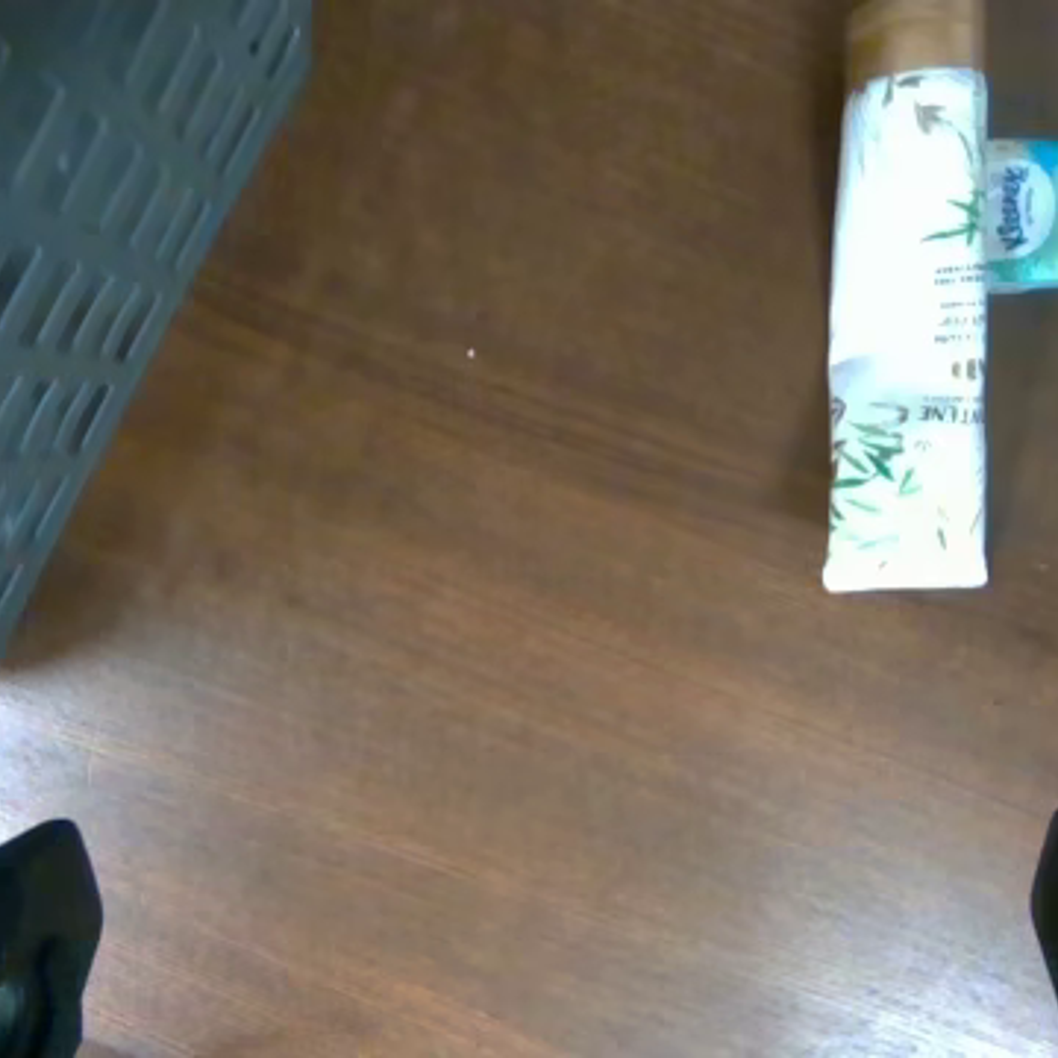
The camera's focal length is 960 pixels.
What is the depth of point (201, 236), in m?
0.356
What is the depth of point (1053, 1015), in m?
0.388
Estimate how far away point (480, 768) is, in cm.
38.4
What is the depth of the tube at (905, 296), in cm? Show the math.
Actual size ≈ 5.2 cm
Endpoints: (833, 296), (985, 296)
Apparent size = 985 − 833 = 152 px
Depth = focal length × actual size ÷ apparent size = 960 × 5.2 ÷ 152 = 32.8 cm
